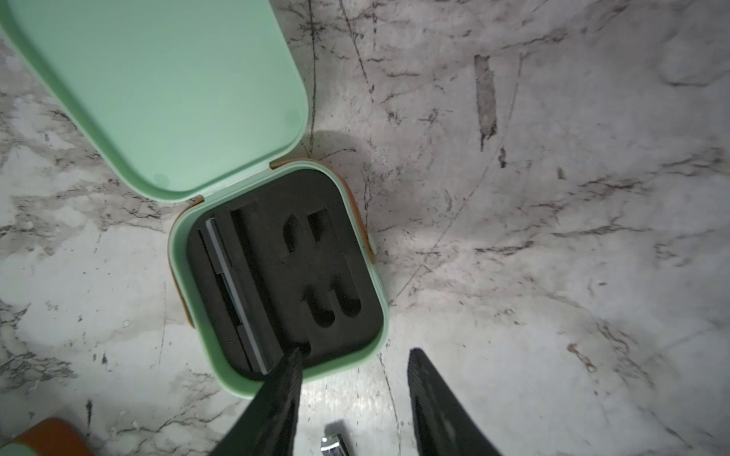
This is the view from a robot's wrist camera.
Relative to where the hand is now, is the open case seen at (158, 86) left or right? Answer in a sentence.
I'm going with left.
